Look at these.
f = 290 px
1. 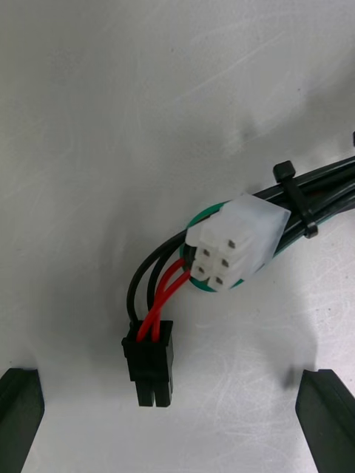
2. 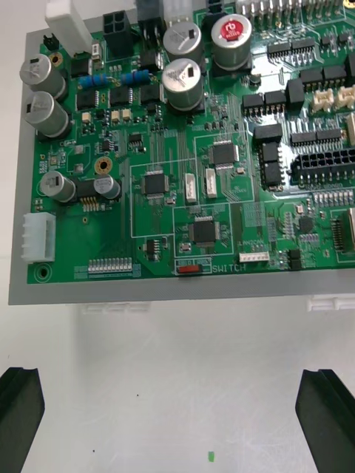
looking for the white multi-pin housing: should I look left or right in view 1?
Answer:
right
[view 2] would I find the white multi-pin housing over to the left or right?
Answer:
left
